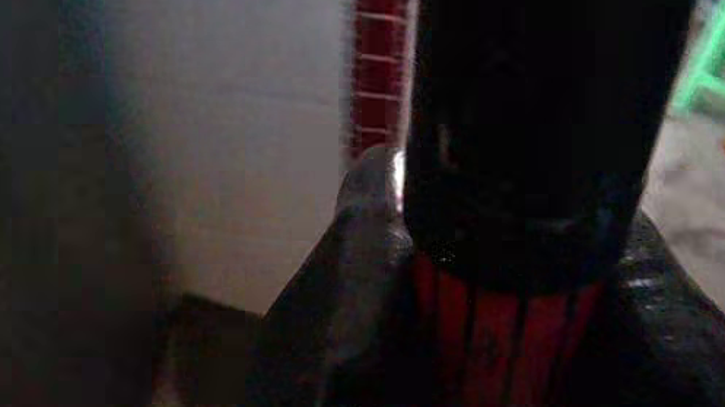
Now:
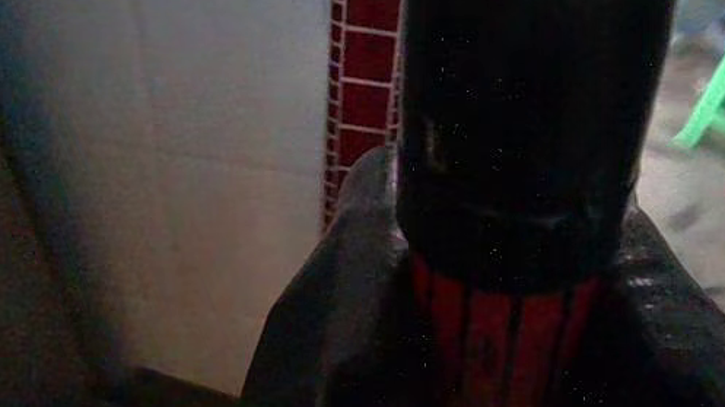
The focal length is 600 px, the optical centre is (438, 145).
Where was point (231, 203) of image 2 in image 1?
[266, 133]
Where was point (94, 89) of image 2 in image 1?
[152, 35]
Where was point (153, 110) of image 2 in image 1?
[202, 51]
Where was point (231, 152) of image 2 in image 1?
[266, 86]
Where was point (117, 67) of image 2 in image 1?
[172, 14]
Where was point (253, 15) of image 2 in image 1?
out of view
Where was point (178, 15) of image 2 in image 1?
out of view
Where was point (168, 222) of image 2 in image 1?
[212, 154]
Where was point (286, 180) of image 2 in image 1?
[313, 109]
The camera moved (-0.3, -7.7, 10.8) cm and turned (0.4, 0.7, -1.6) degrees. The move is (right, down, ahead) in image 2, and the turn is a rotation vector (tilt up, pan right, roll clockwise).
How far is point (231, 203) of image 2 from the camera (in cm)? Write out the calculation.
Match in image 1: (266, 133)
Lens distortion: small
Corrected for the turn = (266, 133) rotated by (-0.4, -0.7, 1.6) degrees = (258, 132)
Parallax in y = 132 - 203 = -71 px
Pixels from centre = 132 - 145 = -13 px
Depth = (focal length * move down - pixels from centre * move ahead) / parallax = (600 * (-7.7) - (-13) * 10.8) / (-71) = (-4620 - (-140.4)) / (-71) = -4479.6 / (-71) = 63.1 cm
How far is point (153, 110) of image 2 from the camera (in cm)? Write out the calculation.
Match in image 1: (202, 51)
Lens distortion: small
Corrected for the turn = (202, 51) rotated by (-0.4, -0.7, 1.6) degrees = (196, 48)
Parallax in y = 48 - 110 = -62 px
Pixels from centre = 48 - 145 = -97 px
Depth = (focal length * move down - pixels from centre * move ahead) / parallax = (600 * (-7.7) - (-97) * 10.8) / (-62) = (-4620 - (-1047.6)) / (-62) = -3572.4 / (-62) = 57.6 cm
